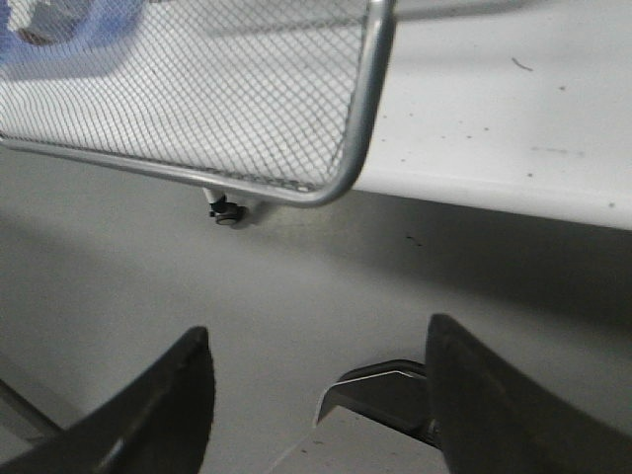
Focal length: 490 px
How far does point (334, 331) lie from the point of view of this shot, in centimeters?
Estimated at 110.4 cm.
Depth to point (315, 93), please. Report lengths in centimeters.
It's about 27.7 cm away.
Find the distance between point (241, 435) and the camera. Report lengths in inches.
47.6 in, roughly.
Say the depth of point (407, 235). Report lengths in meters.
1.040 m, roughly.
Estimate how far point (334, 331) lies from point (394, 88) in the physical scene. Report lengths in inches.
About 35.8 in apart.
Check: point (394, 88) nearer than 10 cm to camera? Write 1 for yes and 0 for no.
0
